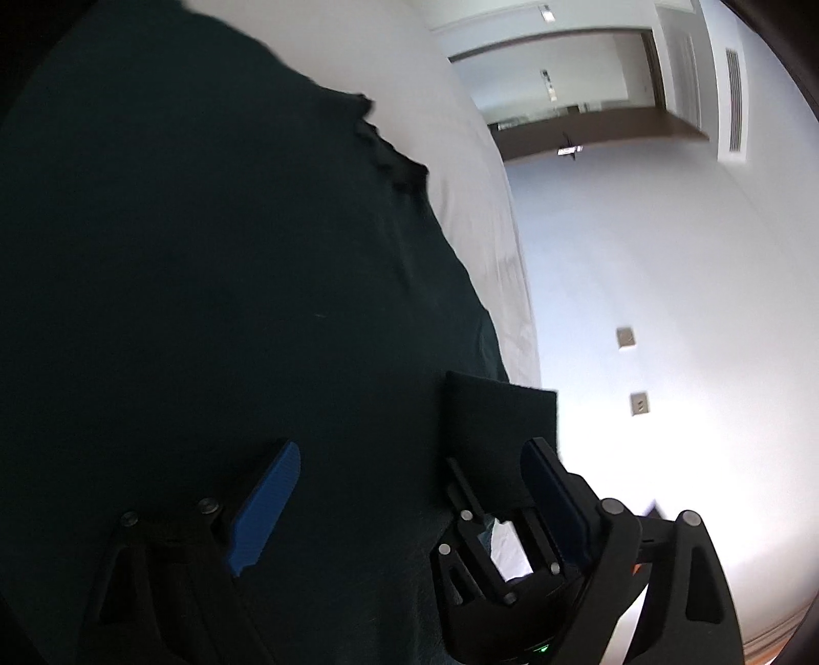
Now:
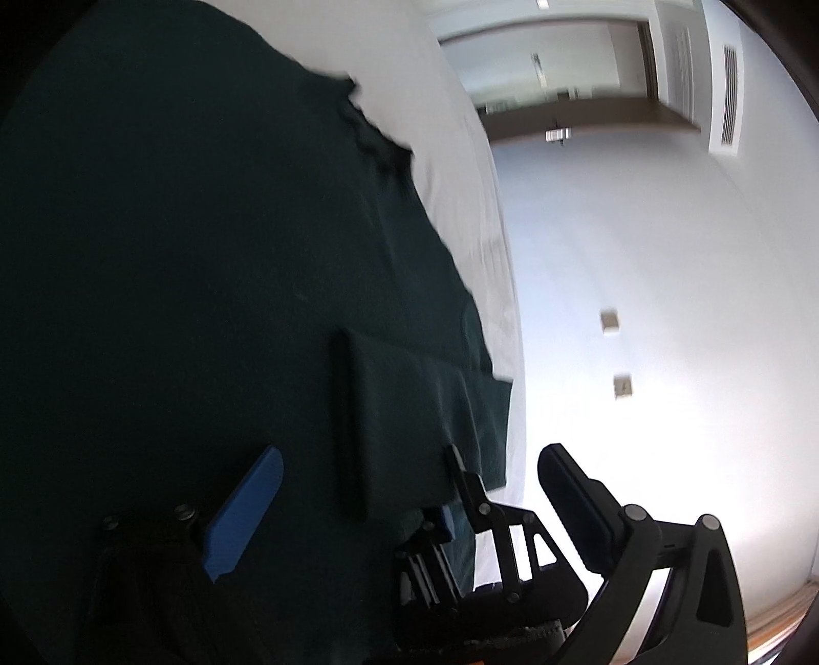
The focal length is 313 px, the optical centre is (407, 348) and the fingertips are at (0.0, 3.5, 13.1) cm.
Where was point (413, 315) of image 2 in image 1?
[425, 334]
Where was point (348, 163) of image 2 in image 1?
[362, 178]
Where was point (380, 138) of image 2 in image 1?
[395, 156]
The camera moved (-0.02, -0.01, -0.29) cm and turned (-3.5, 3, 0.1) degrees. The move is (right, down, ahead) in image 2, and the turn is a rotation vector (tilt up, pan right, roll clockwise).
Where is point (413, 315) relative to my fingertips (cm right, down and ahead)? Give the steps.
Match in image 1: (425, 334)
Lens distortion: small
With the camera's turn undone = (425, 334) rotated by (3.5, -3, -0.1) degrees = (409, 315)
Disparity in x = 409 - 413 = -4 px, too small to triangulate
Depth by eye ~ 23.1 cm
Right of the camera = (x - centre x) * depth / focal length = (413 - 407) * 23.1 / 313 = 0.4 cm
Down from the camera = (y - centre y) * depth / focal length = (315 - 348) * 23.1 / 313 = -2.4 cm
Offset = (right, down, depth) - fingertips = (0.4, -2.4, 23.1) - (0.0, 3.5, 13.1) = (0.4, -5.9, 10.0) cm
If I closed now, would that point be between the fingertips? no
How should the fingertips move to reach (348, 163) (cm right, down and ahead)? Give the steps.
Match in image 1: (362, 178)
Lens distortion: too large to triangulate
Depth by eye ~ 17.0 cm
Right of the camera ~ -3.7 cm
Down from the camera ~ -11.7 cm
Offset = (right, down, depth) - fingertips = (-3.7, -11.7, 17.0) - (0.0, 3.5, 13.1) = (-3.7, -15.2, 3.9) cm
If I closed now, would that point be between the fingertips? no
